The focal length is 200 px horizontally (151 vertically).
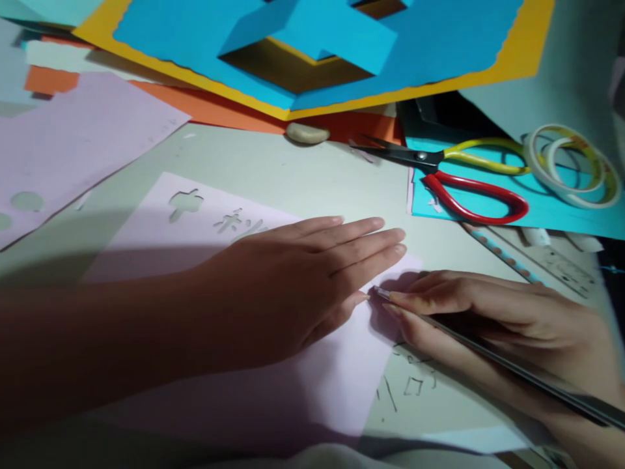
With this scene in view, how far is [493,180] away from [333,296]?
19.9 cm

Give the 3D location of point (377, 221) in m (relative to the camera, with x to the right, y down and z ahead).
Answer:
(0.049, -0.013, 0.153)

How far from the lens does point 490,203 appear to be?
17.5 cm

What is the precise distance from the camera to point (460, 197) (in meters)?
0.176

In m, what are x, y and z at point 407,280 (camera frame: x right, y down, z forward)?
(0.073, 0.047, 0.155)

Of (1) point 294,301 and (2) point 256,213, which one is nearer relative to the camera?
(1) point 294,301

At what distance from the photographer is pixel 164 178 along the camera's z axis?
14.1 cm

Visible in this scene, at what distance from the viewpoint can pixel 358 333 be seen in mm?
143

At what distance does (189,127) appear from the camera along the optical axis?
15.7cm

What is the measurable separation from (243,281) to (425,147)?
212mm

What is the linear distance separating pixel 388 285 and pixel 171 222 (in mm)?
167

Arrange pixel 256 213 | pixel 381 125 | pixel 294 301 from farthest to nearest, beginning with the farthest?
pixel 381 125 → pixel 256 213 → pixel 294 301

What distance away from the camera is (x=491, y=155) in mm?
185

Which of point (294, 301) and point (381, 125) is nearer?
point (294, 301)

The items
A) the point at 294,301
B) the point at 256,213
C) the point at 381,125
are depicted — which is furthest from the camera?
the point at 381,125

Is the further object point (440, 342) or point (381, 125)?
point (381, 125)

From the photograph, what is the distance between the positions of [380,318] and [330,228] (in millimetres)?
95

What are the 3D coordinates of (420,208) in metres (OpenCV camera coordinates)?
(0.091, -0.030, 0.171)

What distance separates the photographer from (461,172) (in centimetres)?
18.4

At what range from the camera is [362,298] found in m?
0.137

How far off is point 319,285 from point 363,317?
0.211 feet

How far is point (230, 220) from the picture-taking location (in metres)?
0.145

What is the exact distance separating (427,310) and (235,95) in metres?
0.243
